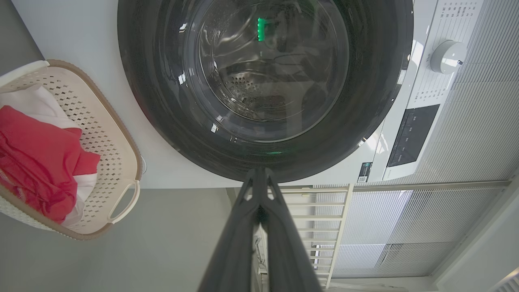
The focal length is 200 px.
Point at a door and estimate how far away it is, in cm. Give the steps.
Position in the image: (377, 101)
Edge pixels: (132, 91), (398, 91)
Apparent size = 398 - 132 = 266 px
True size ~ 46.7 cm
Depth = focal length * true size / apparent size = 200 * 46.7 / 266 = 35.1 cm
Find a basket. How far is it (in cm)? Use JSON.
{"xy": [121, 133], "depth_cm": 43.3}
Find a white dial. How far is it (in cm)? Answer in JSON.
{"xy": [445, 54], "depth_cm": 33.8}
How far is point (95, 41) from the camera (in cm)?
34.8
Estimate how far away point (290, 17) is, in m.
0.337
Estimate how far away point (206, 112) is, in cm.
44.0
